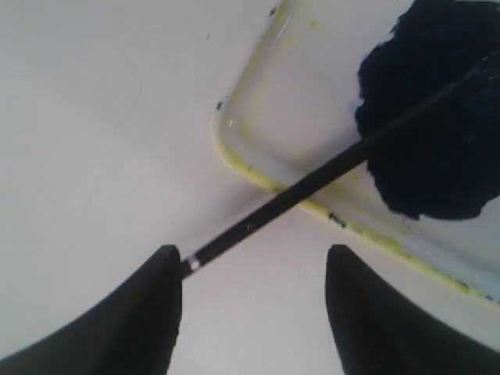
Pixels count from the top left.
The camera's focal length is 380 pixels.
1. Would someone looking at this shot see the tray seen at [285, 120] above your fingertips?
Yes
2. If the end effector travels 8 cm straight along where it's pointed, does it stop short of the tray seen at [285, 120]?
Yes
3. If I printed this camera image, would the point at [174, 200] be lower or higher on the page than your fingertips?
Higher
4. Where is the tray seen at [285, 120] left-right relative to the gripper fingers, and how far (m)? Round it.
Right by 0.02 m
